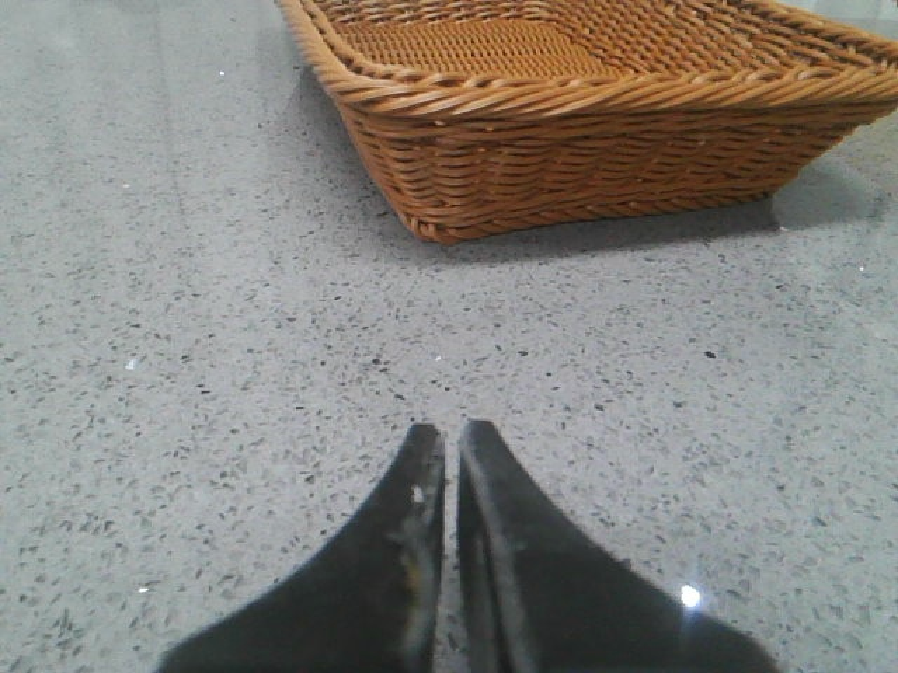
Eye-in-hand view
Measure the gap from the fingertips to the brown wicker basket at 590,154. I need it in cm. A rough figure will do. 16 cm
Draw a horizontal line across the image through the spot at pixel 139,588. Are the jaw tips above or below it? above
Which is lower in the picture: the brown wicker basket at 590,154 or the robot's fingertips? the robot's fingertips
